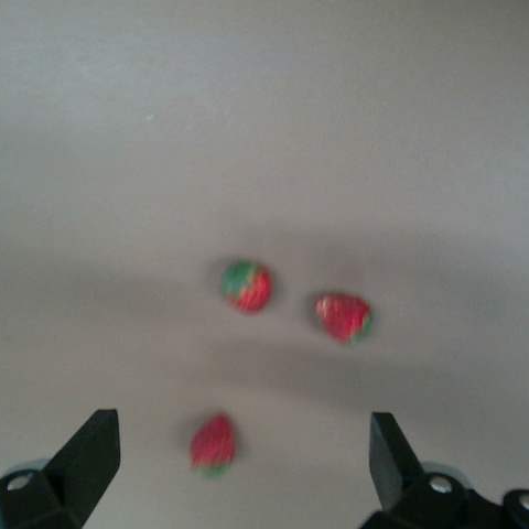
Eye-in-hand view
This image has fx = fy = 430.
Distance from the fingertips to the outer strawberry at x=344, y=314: 4.6 inches.
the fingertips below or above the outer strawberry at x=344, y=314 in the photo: Below.
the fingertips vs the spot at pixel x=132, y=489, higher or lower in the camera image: Higher.
